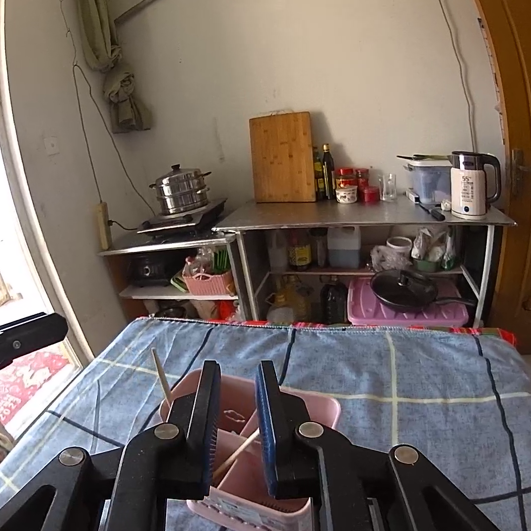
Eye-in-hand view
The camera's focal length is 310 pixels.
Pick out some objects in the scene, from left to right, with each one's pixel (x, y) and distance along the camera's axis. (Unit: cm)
pink plastic basket: [200, 284], 134.0 cm
clear plastic container: [276, 241], 146.1 cm
wooden cutting board: [281, 144], 133.1 cm
clear plastic container: [281, 312], 150.5 cm
clear plastic container: [318, 236], 141.7 cm
dark glass bottle: [327, 162], 129.6 cm
dark glass bottle: [334, 297], 151.2 cm
clear plastic container: [344, 243], 136.2 cm
red lidded jar: [345, 177], 128.2 cm
red lidded jar: [361, 174], 127.8 cm
pink plastic storage box: [364, 308], 122.0 cm
red lidded jar: [371, 194], 123.0 cm
black frying pan: [400, 290], 112.3 cm
clear plastic container: [430, 178], 101.3 cm
electric kettle: [470, 200], 80.7 cm

